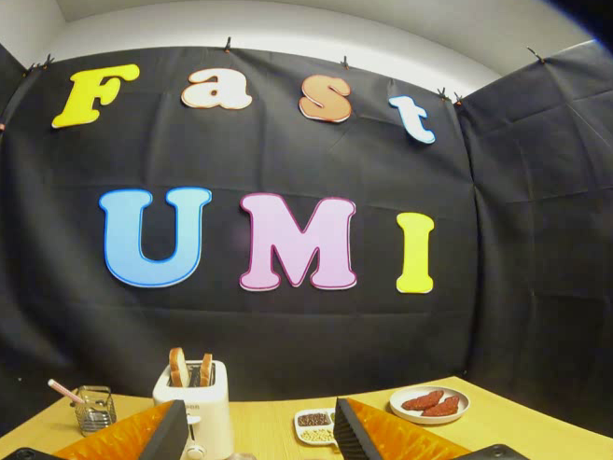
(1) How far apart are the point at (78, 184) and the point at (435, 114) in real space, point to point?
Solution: approximately 146.3 cm
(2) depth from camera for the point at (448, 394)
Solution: approximately 60.1 cm
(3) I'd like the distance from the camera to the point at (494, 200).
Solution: approximately 112.5 cm
